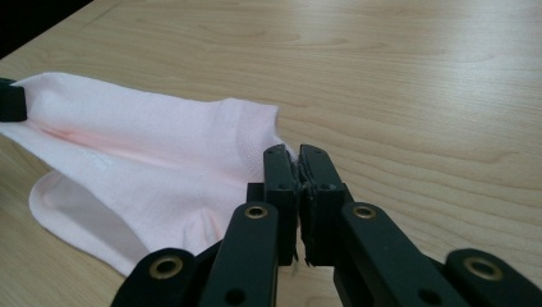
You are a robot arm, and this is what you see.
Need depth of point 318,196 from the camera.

76mm

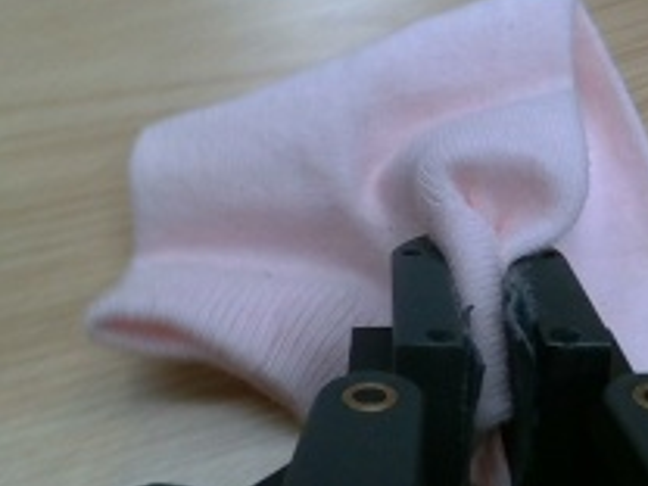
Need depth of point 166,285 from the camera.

99mm

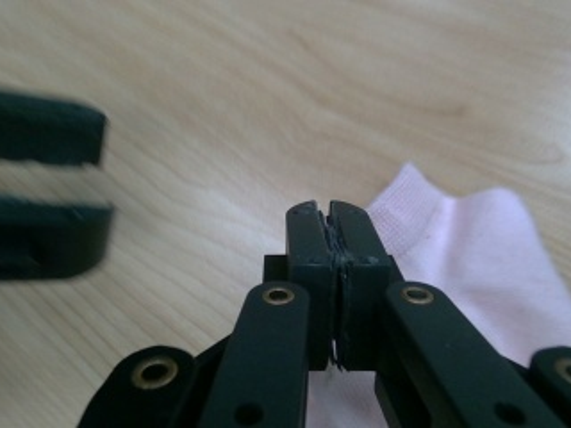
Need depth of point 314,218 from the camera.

96mm

